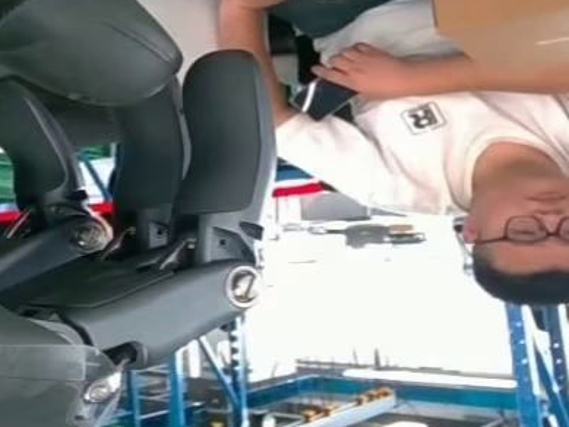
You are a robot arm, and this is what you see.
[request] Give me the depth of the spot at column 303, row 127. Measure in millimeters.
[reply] About 1027 millimeters
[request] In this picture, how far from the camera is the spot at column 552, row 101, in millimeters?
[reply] About 963 millimeters
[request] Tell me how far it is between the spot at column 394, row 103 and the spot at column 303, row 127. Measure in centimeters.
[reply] About 14.6 centimeters
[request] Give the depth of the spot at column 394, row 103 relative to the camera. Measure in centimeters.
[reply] About 103.0 centimeters
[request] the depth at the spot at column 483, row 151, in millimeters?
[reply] About 990 millimeters
